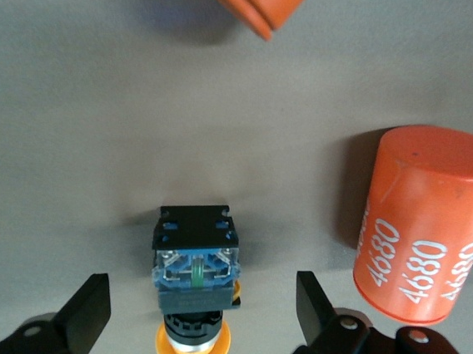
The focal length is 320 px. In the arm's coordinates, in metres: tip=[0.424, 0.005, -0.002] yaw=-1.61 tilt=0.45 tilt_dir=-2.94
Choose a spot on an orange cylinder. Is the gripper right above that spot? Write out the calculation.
Orange cylinder: pixel (425, 227)
Going straight down, the gripper lands at: (204, 279)
Offset right in the image: about 0.085 m
Offset up in the image: about 0.050 m
Image right, in the arm's axes = (cos(yaw), sin(yaw)) = (cos(-1.61), sin(-1.61)) = (-0.039, -0.999)
Image up, in the arm's axes = (-sin(yaw), cos(yaw)) = (0.999, -0.039)
Move = offset right * image right + offset up * image up = 0.085 * (-0.039, -0.999) + 0.050 * (0.999, -0.039) = (0.047, -0.087) m
Target = tip + move = (0.424, 0.005) + (0.047, -0.087) = (0.471, -0.082) m
Length of the move = sqrt(0.047^2 + (-0.087)^2) = 0.099 m
Lined up (within 0.02 m)? 0.099 >= 0.02, so no
